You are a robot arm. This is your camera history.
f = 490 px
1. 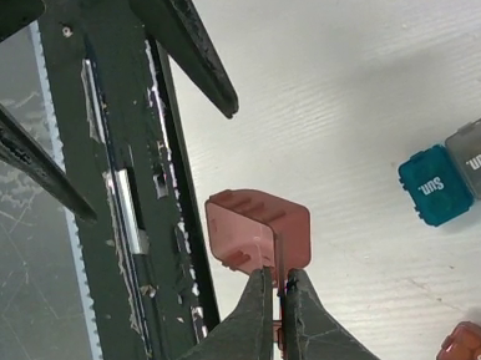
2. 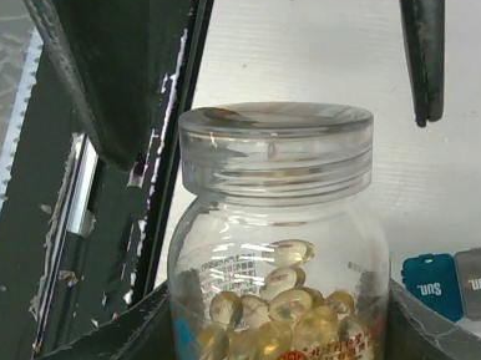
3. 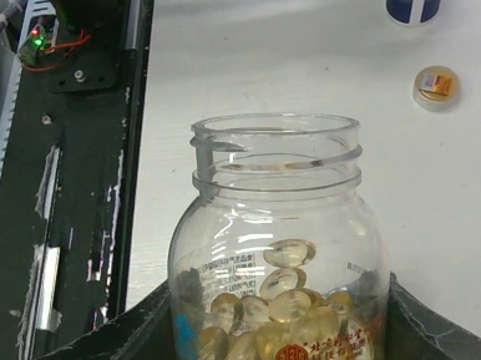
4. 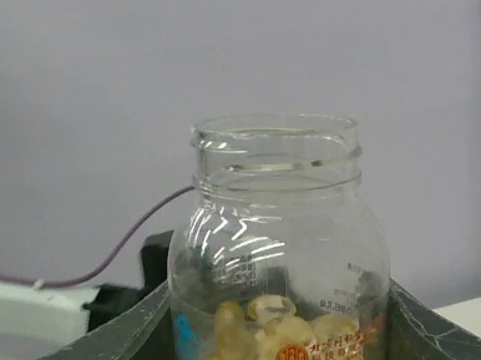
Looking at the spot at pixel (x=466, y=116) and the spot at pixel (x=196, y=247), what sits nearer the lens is the spot at pixel (x=196, y=247).
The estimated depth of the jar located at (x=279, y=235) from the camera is 0.09 metres.
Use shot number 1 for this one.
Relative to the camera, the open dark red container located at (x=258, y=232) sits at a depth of 0.16 metres.
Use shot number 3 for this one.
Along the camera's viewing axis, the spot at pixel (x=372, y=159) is 0.41 metres out.
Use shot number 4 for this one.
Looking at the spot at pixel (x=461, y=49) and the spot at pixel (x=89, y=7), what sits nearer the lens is the spot at pixel (x=89, y=7).
